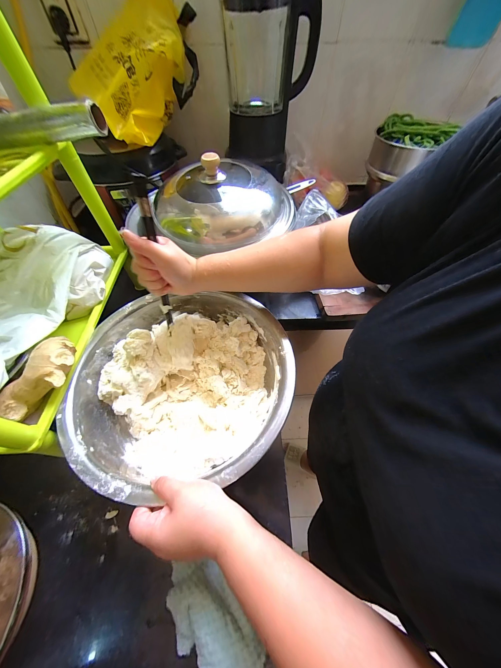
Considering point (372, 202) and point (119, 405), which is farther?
point (119, 405)

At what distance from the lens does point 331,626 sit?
0.160 metres

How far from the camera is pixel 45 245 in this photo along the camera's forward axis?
1.325 feet

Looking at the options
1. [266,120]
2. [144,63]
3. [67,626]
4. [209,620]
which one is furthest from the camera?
[266,120]

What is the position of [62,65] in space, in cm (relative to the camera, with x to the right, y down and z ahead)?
(-52.9, -75.4, 61.9)

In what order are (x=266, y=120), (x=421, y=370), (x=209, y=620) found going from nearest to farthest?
1. (x=421, y=370)
2. (x=209, y=620)
3. (x=266, y=120)

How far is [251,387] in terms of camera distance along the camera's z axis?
1.336 ft

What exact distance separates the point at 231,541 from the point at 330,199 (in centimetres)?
84.6

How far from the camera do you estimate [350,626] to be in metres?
0.159

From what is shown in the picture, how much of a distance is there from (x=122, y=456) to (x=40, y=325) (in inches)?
9.10

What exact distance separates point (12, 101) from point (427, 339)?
79.3 cm

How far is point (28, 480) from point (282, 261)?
50.3cm

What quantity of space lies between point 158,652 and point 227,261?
0.477 m

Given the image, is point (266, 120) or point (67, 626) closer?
point (67, 626)

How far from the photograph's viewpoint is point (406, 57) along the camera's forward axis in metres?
0.580

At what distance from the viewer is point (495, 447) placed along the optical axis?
0.128 meters

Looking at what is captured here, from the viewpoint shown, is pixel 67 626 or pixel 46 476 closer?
pixel 67 626

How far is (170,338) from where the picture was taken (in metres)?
0.388

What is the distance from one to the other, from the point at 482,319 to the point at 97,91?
29.29 inches

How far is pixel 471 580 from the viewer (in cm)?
11.5

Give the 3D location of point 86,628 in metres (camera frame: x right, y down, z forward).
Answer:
(-0.191, 0.345, 0.257)

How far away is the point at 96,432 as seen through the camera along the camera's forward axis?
32.4 cm

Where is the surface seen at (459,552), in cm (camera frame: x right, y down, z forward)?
(11.7, 12.3, 12.4)
